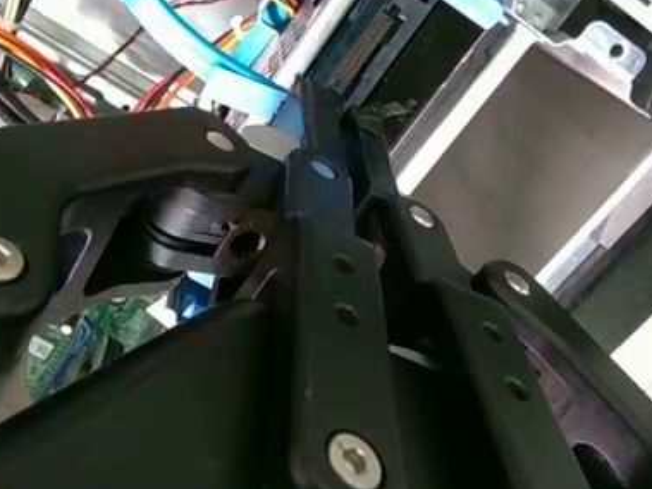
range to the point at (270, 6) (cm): 20.7
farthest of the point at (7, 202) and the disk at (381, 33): disk at (381, 33)
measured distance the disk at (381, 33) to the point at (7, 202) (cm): 10.4
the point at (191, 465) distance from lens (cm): 6.6
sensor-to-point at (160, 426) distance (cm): 6.7
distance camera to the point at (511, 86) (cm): 27.6
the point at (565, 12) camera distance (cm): 15.2
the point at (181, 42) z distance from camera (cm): 14.0
